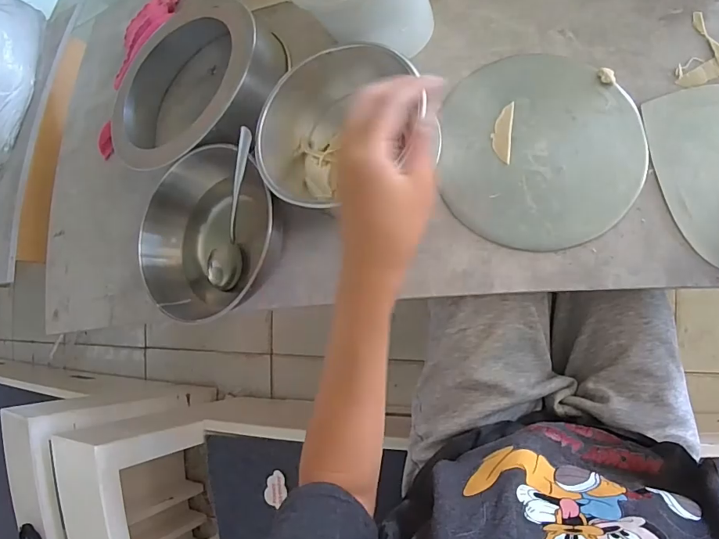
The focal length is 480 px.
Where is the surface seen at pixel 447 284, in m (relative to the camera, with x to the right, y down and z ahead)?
(0.076, 0.013, 0.413)

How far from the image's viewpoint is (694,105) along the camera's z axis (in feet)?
1.137

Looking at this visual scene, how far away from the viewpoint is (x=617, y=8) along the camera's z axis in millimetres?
383

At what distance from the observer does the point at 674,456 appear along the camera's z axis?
301mm

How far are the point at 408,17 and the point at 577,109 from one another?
0.576 ft

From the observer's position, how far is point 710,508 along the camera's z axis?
0.226 m

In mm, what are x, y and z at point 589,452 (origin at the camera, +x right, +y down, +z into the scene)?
(178, 143, 326)

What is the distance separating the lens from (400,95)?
28.0cm

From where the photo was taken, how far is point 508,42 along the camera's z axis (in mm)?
422

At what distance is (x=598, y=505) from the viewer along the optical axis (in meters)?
0.247

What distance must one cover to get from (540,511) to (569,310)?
0.853 feet

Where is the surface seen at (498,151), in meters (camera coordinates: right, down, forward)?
(0.117, -0.107, 0.406)

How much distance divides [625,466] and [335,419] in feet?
0.750

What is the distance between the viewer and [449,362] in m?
0.447

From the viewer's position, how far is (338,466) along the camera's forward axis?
0.335 meters
